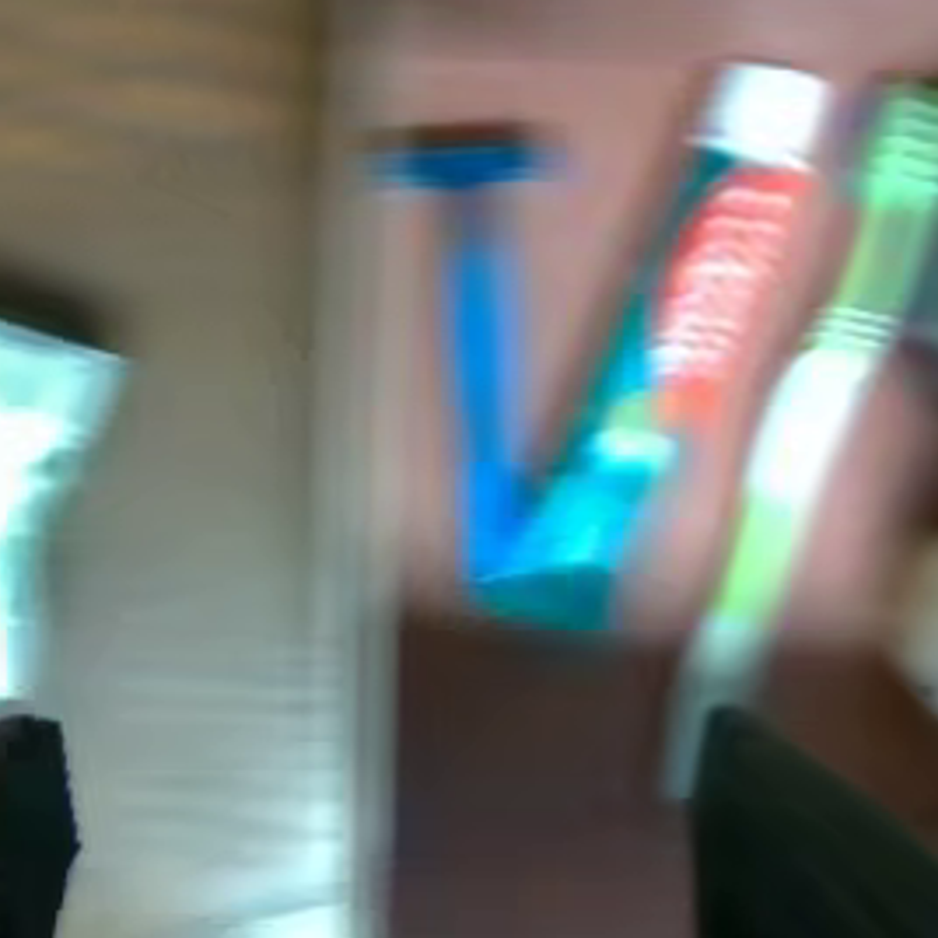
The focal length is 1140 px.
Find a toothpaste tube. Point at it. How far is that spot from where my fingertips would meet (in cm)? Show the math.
Where the fingertips would meet: at (338, 768), depth ≈ 9.5 cm
Toothpaste tube: at (705, 281), depth ≈ 28.2 cm
Forward = object depth - fingertip depth = 28.2 - 9.5 = 18.7 cm
Right of the fingertips ≈ 8.9 cm
Down from the fingertips ≈ -5.5 cm
Straight-line distance = sqrt(forward^2 + right^2 + down^2) = sqrt(18.7^2 + 8.9^2 + (-5.5)^2) = 21.4 cm
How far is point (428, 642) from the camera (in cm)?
28.9
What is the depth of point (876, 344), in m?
0.286
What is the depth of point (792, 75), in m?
0.276
